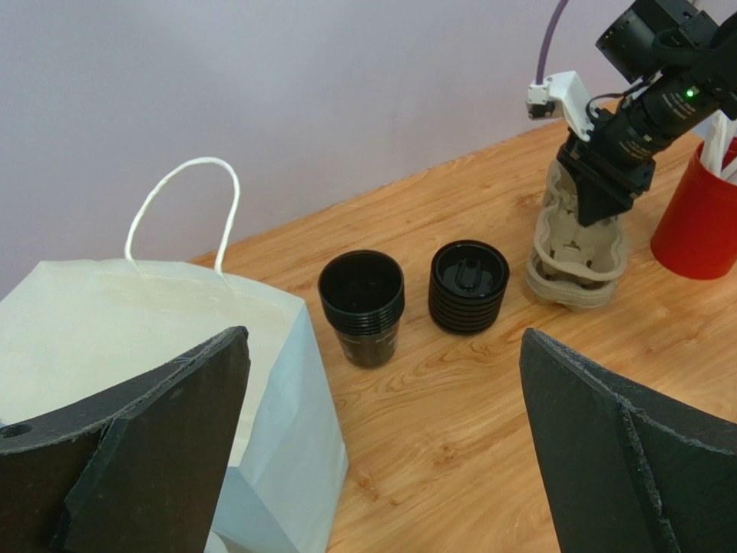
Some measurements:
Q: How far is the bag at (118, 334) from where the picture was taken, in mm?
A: 347 mm
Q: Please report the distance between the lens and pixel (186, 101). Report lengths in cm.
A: 59.3 cm
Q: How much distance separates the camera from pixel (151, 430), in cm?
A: 8.8 cm
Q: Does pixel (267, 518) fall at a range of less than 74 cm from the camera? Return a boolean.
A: true
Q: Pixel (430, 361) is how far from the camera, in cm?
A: 59.8 cm
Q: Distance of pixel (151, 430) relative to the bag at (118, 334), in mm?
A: 292 mm
